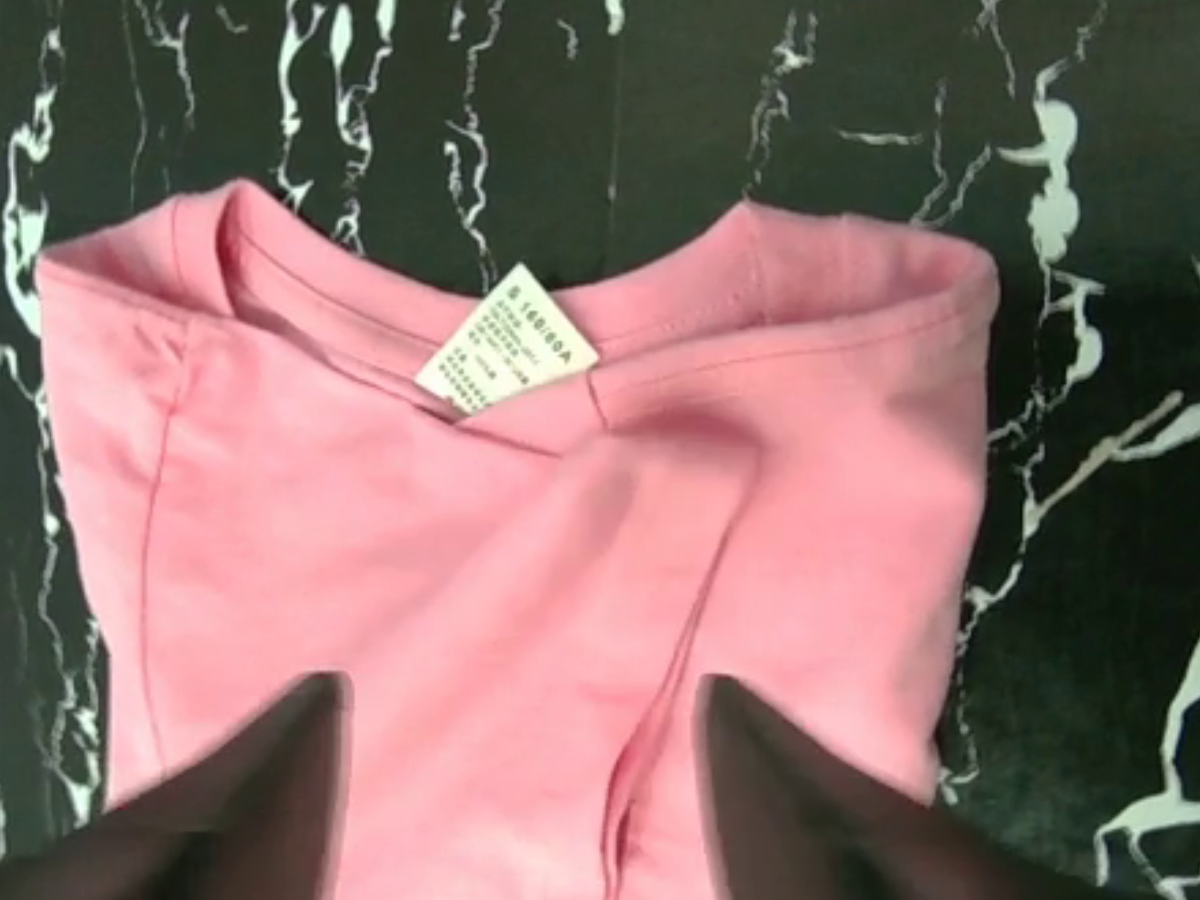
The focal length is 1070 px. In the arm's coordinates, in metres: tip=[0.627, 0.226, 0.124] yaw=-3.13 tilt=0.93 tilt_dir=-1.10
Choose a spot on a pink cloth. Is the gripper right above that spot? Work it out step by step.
Pink cloth: pixel (748, 500)
Going straight down, the gripper lands at: (751, 622)
Gap right in the image ≈ -0.001 m
Gap up in the image ≈ 0.027 m
Image right, in the arm's axes = (cos(yaw), sin(yaw)) = (cos(-3.13), sin(-3.13)) = (-1.000, -0.012)
Image up, in the arm's axes = (-sin(yaw), cos(yaw)) = (0.012, -1.000)
Move = gap right × image right + gap up × image up = -0.001 × (-1.000, -0.012) + 0.027 × (0.012, -1.000) = (0.001, -0.027) m
Target = tip + move = (0.627, 0.226) + (0.001, -0.027) = (0.628, 0.199) m
Distance to move = √(0.001² + (-0.027)²) = 0.027 m
Lined up (within 0.02 m)? 0.027 ≥ 0.02, so no
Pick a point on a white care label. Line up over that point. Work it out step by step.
White care label: pixel (516, 342)
Going straight down, the gripper lands at: (751, 622)
Gap right in the image ≈ -0.058 m
Gap up in the image ≈ 0.065 m
Image right, in the arm's axes = (cos(yaw), sin(yaw)) = (cos(-3.13), sin(-3.13)) = (-1.000, -0.012)
Image up, in the arm's axes = (-sin(yaw), cos(yaw)) = (0.012, -1.000)
Move = gap right × image right + gap up × image up = -0.058 × (-1.000, -0.012) + 0.065 × (0.012, -1.000) = (0.059, -0.064) m
Target = tip + move = (0.627, 0.226) + (0.059, -0.064) = (0.686, 0.162) m
Distance to move = √(0.059² + (-0.064)²) = 0.087 m
Lined up before the move (within 0.02 m)? 0.087 ≥ 0.02, so no
